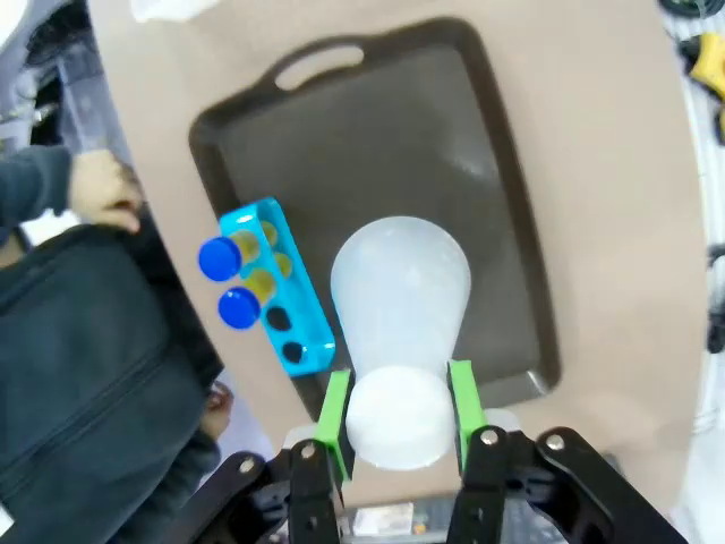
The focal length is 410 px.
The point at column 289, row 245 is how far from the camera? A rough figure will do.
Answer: approx. 392 millimeters
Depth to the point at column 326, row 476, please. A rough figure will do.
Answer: approx. 98 millimeters
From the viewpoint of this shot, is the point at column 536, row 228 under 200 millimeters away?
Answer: no
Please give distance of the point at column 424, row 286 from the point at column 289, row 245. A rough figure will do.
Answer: approx. 232 millimeters
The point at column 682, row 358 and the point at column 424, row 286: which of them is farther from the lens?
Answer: the point at column 682, row 358
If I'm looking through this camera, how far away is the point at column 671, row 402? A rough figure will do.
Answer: approx. 429 millimeters
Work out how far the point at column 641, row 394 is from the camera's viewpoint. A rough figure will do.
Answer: approx. 430 millimeters
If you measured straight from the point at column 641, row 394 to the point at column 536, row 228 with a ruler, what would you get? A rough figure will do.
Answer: approx. 292 millimeters
